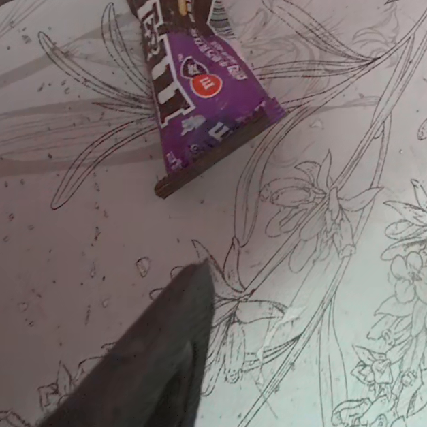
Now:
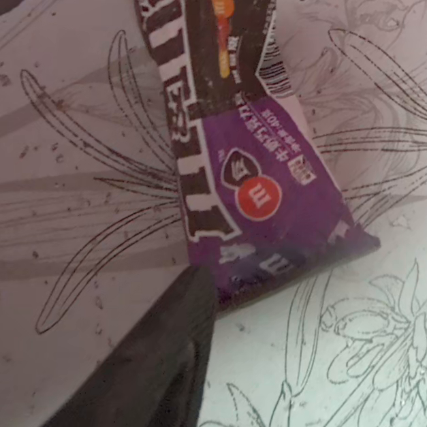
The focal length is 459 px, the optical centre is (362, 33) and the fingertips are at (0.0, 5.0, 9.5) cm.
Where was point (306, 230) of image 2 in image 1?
[239, 105]
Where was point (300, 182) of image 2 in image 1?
[236, 78]
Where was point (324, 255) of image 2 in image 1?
[252, 121]
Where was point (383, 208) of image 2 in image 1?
[303, 115]
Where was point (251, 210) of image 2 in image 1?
[201, 91]
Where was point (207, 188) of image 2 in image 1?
[171, 79]
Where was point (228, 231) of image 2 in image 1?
[186, 107]
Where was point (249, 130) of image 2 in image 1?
[201, 51]
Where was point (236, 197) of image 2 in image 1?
[191, 83]
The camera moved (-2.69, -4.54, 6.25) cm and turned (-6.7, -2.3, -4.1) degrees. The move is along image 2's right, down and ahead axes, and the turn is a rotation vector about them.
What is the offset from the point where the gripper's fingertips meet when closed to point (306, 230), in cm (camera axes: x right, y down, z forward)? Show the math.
Same point in image 1: (239, 105)
Lens distortion: small
With the camera's turn undone = (239, 105) rotated by (6.7, 2.3, 4.1) degrees = (257, 42)
Parallax in y = 42 - 230 = -188 px
Pixels from centre = 42 - 33 = 9 px
Depth = (focal length · move down - pixels from centre · move ahead) / parallax = (459 · (-4.54) - 9 · 6.25) / (-188) = (-2083.86 - 56.25) / (-188) = -2140.11 / (-188) = 11.4 cm
Right of the camera ≈ -1.4 cm
Down from the camera ≈ 4.6 cm
From the fingertips = (right, down, depth) - fingertips = (-1.4, 4.6, 11.4) - (0.0, 5.0, 9.5) = (-1.4, -0.4, 1.9) cm
Is that point where the fingertips would close? no
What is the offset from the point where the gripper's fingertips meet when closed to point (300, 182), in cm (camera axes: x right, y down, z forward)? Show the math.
Same point in image 1: (236, 78)
Lens distortion: small
With the camera's turn undone = (236, 78) rotated by (6.7, 2.3, 4.1) degrees = (255, 16)
Parallax in y = 16 - 182 = -166 px
Pixels from centre = 16 - 33 = -17 px
Depth = (focal length · move down - pixels from centre · move ahead) / parallax = (459 · (-4.54) - (-17) · 6.25) / (-166) = (-2083.86 - (-106.25)) / (-166) = -1977.61 / (-166) = 11.9 cm
Right of the camera ≈ -1.6 cm
Down from the camera ≈ 3.6 cm
From the fingertips = (right, down, depth) - fingertips = (-1.6, 3.6, 11.9) - (0.0, 5.0, 9.5) = (-1.6, -1.4, 2.4) cm
Is that point where the fingertips would close? no
